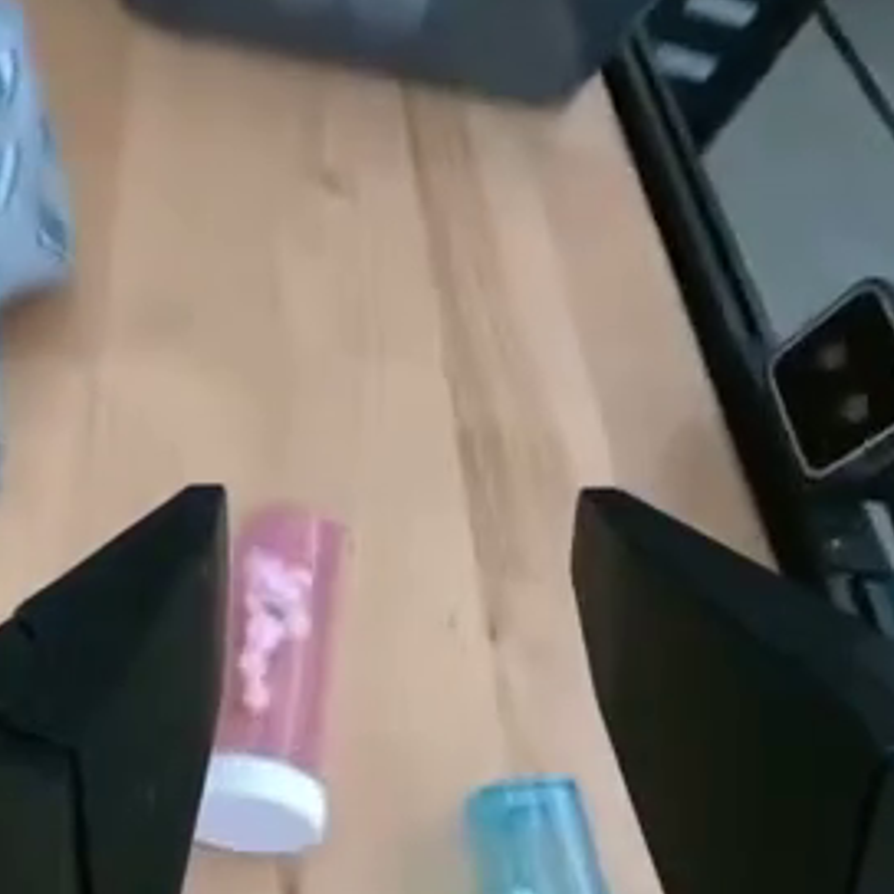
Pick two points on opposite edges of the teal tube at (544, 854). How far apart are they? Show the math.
True size ~ 2.2 cm
Opposite edges: (476, 864), (596, 848)
Size in the image = sqrt((596 - 476)**2 + (864 - 848)**2) = 121 px
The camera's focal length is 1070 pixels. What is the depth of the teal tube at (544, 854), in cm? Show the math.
Depth = focal length * true size / size in the image = 1070 * 2.2 / 121 = 19.5 cm
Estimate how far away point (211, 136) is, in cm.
31.2
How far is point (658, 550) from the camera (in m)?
0.088
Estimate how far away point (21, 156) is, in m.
0.233
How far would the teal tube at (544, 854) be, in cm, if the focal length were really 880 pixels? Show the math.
Depth = focal length * true size / size in the image = 880 * 2.2 / 121 = 16.0 cm
